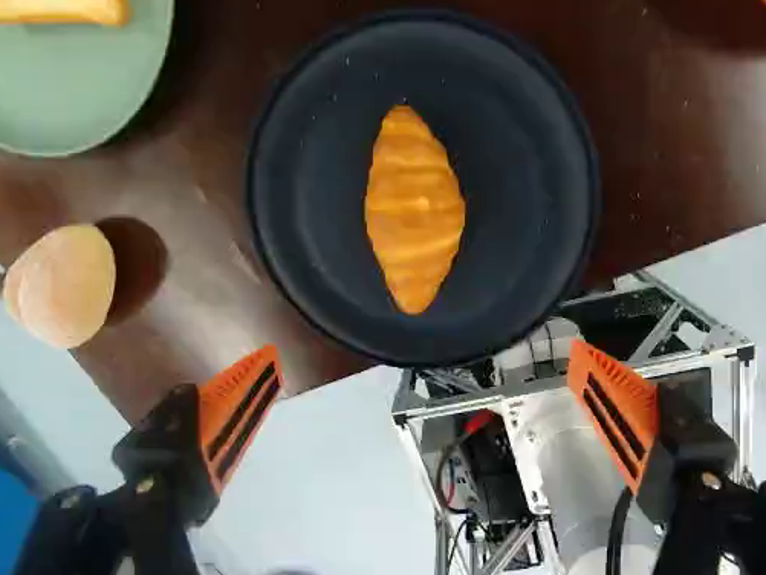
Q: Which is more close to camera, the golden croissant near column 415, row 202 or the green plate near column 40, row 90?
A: golden croissant
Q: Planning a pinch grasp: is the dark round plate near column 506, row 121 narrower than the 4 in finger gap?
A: no
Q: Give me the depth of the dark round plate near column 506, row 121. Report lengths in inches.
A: 9.0
